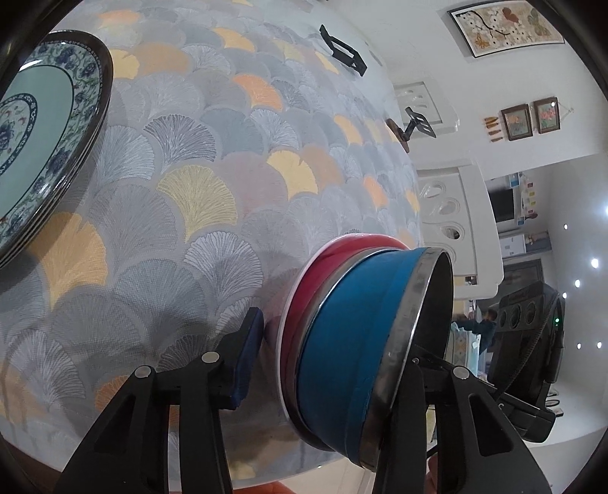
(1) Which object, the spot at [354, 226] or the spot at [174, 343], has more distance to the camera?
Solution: the spot at [354, 226]
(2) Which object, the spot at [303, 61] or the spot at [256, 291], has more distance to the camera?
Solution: the spot at [303, 61]
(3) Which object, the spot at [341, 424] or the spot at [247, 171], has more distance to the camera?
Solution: the spot at [247, 171]
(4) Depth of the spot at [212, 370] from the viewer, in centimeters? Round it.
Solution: ~7 cm
